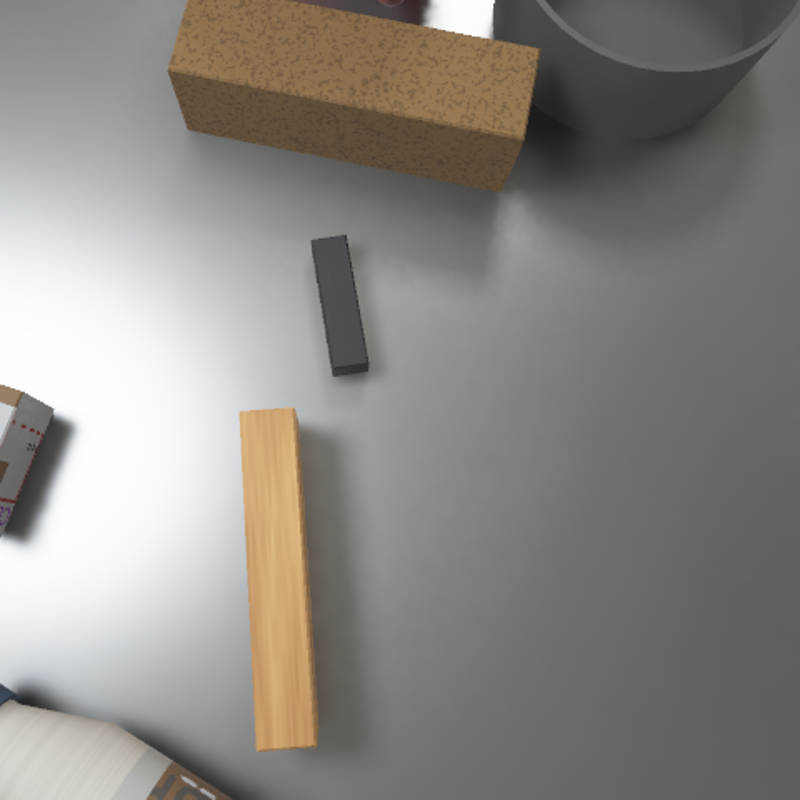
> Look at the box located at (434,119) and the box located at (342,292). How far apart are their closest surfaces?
Around 1.4 inches
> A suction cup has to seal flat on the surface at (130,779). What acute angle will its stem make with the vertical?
Around 50°
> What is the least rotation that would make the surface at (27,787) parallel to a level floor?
Around 21°
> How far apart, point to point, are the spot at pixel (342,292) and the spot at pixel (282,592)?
Around 4.4 inches
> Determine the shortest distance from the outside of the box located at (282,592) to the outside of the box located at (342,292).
Around 0.9 inches
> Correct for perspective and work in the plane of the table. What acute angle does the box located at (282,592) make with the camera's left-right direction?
Around 85°
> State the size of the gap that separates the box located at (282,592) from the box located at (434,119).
Around 4.3 inches
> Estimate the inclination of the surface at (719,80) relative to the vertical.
Around 2°
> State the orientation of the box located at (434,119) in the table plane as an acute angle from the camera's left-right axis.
Around 11°
